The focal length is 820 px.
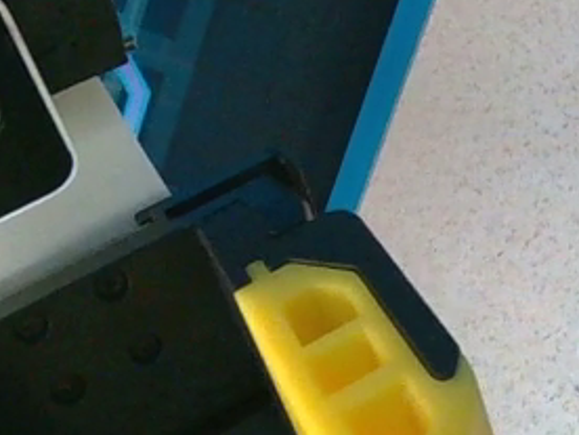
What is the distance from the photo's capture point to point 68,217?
157 millimetres

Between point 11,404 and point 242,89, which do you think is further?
point 242,89

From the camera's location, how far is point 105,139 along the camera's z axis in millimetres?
154

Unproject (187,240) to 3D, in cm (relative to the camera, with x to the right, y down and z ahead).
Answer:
(-1.9, 0.4, 15.3)

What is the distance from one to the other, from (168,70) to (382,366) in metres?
0.66

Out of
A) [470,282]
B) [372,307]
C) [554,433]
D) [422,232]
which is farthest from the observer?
[422,232]

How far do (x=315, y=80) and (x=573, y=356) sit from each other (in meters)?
0.41

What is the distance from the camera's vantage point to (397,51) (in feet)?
2.58

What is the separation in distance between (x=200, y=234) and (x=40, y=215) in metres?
0.03

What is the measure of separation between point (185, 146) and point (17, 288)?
0.62 meters

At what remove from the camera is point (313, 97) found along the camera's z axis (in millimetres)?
808

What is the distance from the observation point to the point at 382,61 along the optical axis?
80.7cm

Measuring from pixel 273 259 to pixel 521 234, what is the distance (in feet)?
1.48

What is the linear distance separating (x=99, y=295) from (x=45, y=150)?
0.03m

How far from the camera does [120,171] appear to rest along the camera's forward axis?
15.6 centimetres

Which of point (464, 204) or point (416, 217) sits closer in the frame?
point (464, 204)

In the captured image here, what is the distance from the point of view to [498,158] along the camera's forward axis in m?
0.60

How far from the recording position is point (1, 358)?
14.8cm

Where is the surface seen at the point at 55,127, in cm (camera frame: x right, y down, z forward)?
(-3.7, -1.4, 13.2)

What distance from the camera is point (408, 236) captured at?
685mm

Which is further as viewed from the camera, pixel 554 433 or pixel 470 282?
pixel 470 282

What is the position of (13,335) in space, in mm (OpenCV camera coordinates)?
(-49, 21, 147)

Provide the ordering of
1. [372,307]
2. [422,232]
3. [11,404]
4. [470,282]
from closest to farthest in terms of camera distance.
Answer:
[372,307] → [11,404] → [470,282] → [422,232]
